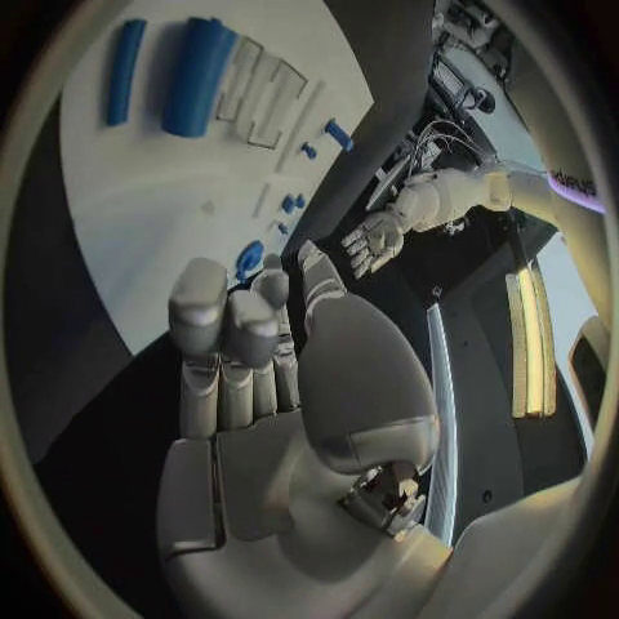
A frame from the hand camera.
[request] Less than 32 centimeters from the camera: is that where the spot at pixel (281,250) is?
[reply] No.
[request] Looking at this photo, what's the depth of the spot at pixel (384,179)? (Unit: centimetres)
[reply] 137.4
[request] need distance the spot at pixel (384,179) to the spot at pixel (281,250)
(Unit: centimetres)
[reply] 150.2
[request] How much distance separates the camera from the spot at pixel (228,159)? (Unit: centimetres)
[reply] 13.5
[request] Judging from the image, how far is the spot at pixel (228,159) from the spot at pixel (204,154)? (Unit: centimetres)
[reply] 2.9
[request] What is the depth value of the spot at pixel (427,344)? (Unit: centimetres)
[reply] 225.4
